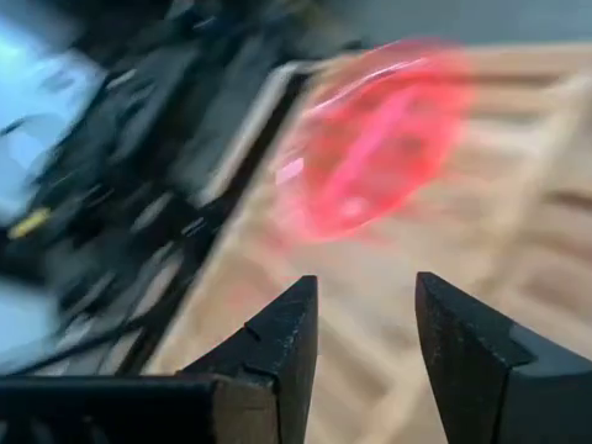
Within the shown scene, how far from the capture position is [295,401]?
73 mm

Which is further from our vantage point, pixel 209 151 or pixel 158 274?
pixel 209 151

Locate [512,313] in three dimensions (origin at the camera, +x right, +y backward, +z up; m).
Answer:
(0.186, -0.327, -0.079)

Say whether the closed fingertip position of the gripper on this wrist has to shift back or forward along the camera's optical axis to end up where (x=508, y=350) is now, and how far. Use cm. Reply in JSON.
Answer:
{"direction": "back", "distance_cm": 4.6}

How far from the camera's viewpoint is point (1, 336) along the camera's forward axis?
3110mm

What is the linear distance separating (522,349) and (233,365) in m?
0.046

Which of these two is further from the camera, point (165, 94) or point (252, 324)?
point (165, 94)

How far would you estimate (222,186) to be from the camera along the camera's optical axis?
33.01 inches

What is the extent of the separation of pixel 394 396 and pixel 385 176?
0.136 metres

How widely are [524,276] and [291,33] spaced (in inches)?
126.47

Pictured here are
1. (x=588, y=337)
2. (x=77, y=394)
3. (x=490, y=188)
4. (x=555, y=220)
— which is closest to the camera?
(x=77, y=394)

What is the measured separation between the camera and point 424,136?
0.254 m

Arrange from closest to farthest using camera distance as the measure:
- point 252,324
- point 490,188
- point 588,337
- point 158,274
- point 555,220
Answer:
point 252,324 → point 490,188 → point 588,337 → point 555,220 → point 158,274

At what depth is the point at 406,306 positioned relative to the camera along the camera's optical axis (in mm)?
214

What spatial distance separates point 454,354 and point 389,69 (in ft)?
0.924

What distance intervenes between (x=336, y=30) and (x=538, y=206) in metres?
2.811

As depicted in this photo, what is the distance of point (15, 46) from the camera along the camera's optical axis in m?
2.796

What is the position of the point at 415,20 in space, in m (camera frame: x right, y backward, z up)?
(0.622, -2.033, 1.051)

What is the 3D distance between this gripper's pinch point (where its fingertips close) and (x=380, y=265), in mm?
135

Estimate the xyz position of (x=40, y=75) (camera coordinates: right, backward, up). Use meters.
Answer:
(-1.749, -2.883, 1.003)

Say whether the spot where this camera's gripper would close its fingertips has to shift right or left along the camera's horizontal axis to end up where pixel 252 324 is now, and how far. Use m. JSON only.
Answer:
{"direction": "left", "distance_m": 0.028}

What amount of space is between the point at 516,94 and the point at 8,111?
136.48 inches

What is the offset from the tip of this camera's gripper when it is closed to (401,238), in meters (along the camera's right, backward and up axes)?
(0.043, -0.127, 0.009)

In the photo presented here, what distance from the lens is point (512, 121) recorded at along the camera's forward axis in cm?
21.1

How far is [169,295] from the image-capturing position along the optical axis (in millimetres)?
788

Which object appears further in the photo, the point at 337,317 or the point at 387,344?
the point at 337,317

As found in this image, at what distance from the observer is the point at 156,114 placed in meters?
0.977
